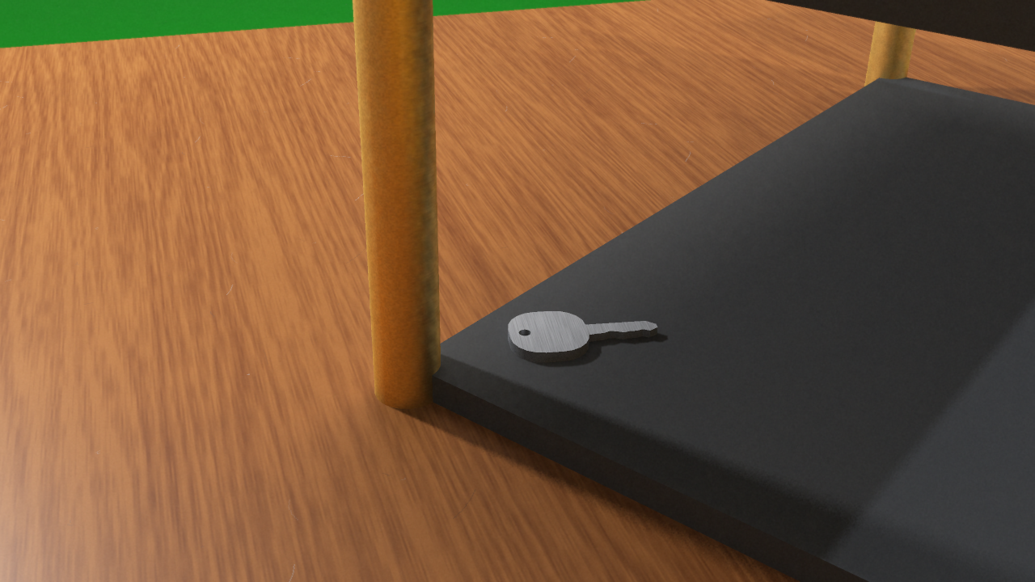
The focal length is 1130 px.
### Along the viewing direction, how far away is the point at x=797, y=144?
Roughly 53.7 cm.

### For this image, determine the depth of the key near x=565, y=335.
Roughly 37.5 cm.

### The point at x=133, y=27: how much farther than the point at x=141, y=563?
Roughly 367.7 cm.

### Figure out the depth difference between the point at x=982, y=280 and the closer point at x=283, y=478
Roughly 9.1 cm.

### quick check: the point at x=832, y=259 or the point at x=334, y=5 closer to cam?
The point at x=832, y=259.

### How far would I have to move to get from the point at x=133, y=27 to the key near x=565, y=335 in a straight line?
Roughly 396.1 cm.

